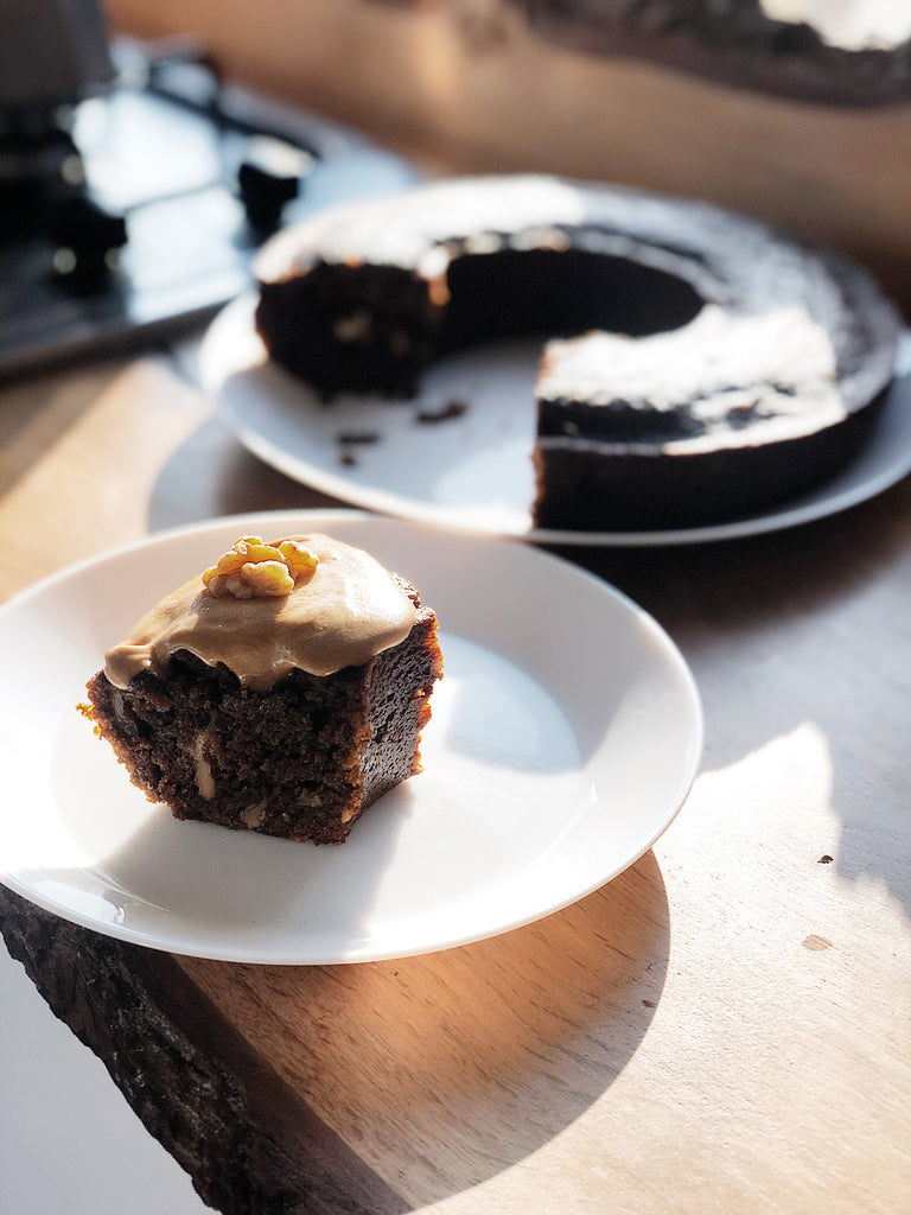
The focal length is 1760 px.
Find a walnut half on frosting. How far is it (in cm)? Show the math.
Location: (260, 568)
Edge pixels: (203, 579), (318, 558)
Size in pixels = √((318 − 203)² + (579 − 558)²) = 117 px
Real size ≈ 2.8 cm
Distance = focal length × real size ÷ size in pixels = 1760 × 2.8 ÷ 117 = 42.1 cm
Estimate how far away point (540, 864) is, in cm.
41.4
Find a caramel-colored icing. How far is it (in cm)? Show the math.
Location: (274, 624)
Edge pixels: (107, 654), (411, 600)
Size in pixels = √((411 − 107)² + (654 − 600)²) = 309 px
Real size ≈ 7.3 cm
Distance = focal length × real size ÷ size in pixels = 1760 × 7.3 ÷ 309 = 41.6 cm
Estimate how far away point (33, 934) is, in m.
0.41
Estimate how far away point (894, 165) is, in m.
0.69
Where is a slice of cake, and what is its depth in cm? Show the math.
Location: (274, 691)
Edge pixels: (109, 742), (435, 637)
Size in pixels = √((435 − 109)² + (742 − 637)²) = 342 px
Real size ≈ 8.2 cm
Distance = focal length × real size ÷ size in pixels = 1760 × 8.2 ÷ 342 = 42.2 cm
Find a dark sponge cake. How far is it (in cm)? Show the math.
Location: (606, 288)
Edge pixels: (261, 259), (873, 400)
Size in pixels = √((873 − 261)² + (400 − 259)²) = 628 px
Real size ≈ 23.1 cm
Distance = focal length × real size ÷ size in pixels = 1760 × 23.1 ÷ 628 = 64.7 cm
